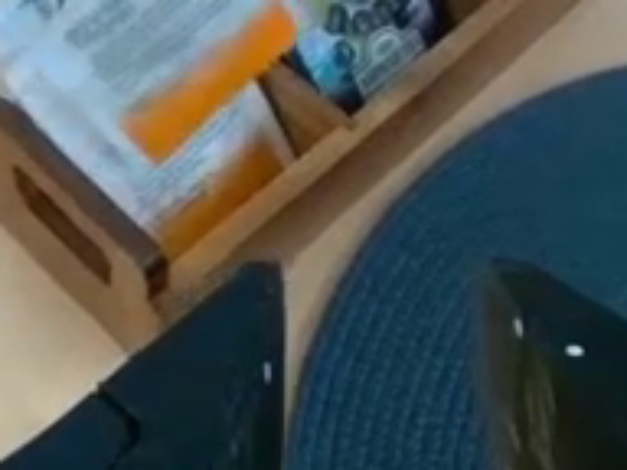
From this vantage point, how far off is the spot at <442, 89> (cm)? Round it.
35 centimeters
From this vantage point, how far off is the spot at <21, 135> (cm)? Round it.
28 centimeters
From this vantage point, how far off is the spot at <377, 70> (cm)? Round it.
34 centimeters
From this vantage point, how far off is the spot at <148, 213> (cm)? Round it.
29 centimeters
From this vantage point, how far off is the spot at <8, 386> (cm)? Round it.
31 centimeters
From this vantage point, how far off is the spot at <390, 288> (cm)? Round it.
34 centimeters
